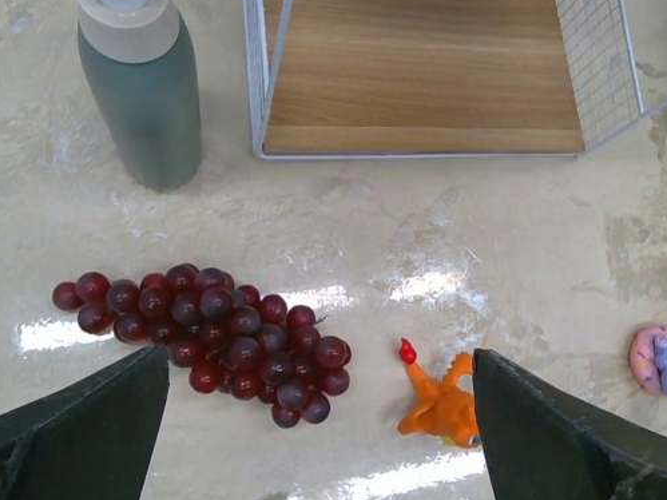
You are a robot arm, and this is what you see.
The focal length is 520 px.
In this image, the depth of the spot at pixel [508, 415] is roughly 113 millimeters.
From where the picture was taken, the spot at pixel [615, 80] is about 514 millimeters away.
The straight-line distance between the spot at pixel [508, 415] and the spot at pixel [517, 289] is 348 millimeters.
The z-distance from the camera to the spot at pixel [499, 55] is 466 millimeters.
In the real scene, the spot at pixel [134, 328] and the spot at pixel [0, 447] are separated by 268 millimeters, point to point.
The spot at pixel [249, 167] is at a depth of 412 millimeters.
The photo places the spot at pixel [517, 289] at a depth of 440 millimeters.
